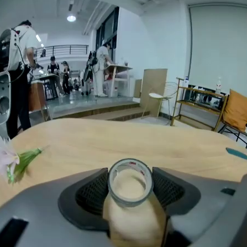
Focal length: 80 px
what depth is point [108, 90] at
~2.29 m
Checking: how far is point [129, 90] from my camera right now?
~2.20 m
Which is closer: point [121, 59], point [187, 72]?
point [187, 72]
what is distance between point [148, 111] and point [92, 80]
~2.12 m
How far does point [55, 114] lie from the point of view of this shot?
~1.25 m
